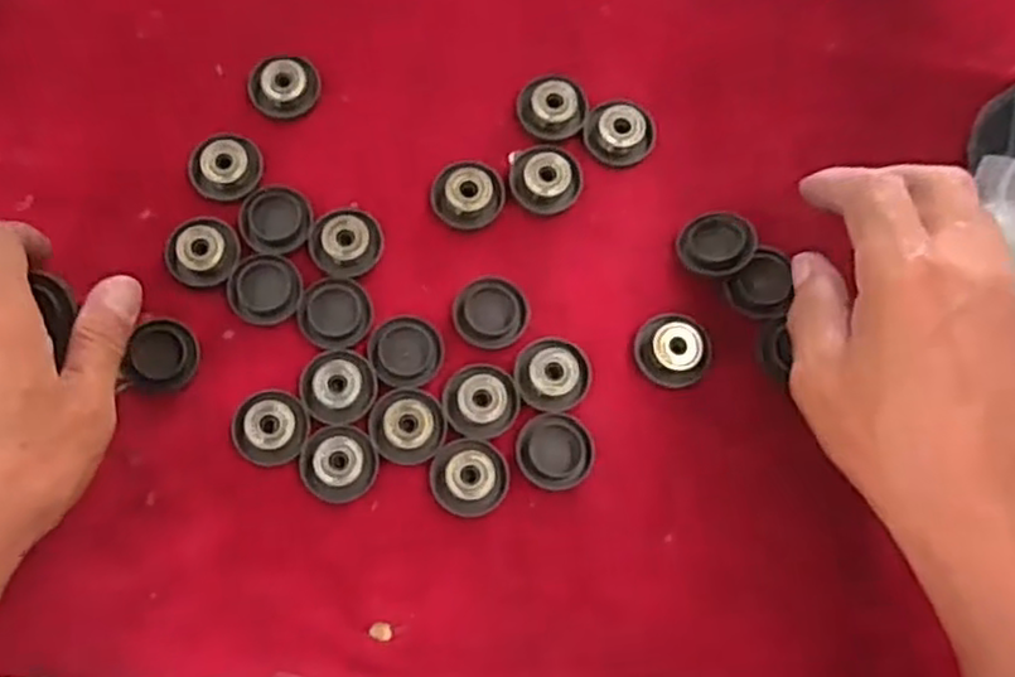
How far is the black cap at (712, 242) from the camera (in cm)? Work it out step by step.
Endpoints: (675, 244), (758, 244)
True size ~ 3.8 cm
Size in the image = 758 - 675 = 83 px
Focal length ~ 850 px
Depth = focal length * true size / size in the image = 850 * 3.8 / 83 = 38.9 cm
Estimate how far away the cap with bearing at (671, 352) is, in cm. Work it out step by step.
Endpoints: (631, 353), (711, 353)
True size ~ 3.5 cm
Size in the image = 711 - 631 = 80 px
Depth = focal length * true size / size in the image = 850 * 3.5 / 80 = 37.2 cm
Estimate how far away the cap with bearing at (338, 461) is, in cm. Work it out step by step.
Endpoints: (298, 466), (378, 466)
True size ~ 3.4 cm
Size in the image = 378 - 298 = 80 px
Depth = focal length * true size / size in the image = 850 * 3.4 / 80 = 36.1 cm
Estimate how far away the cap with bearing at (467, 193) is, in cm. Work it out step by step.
Endpoints: (430, 197), (505, 197)
True size ~ 3.5 cm
Size in the image = 505 - 430 = 75 px
Depth = focal length * true size / size in the image = 850 * 3.5 / 75 = 39.7 cm
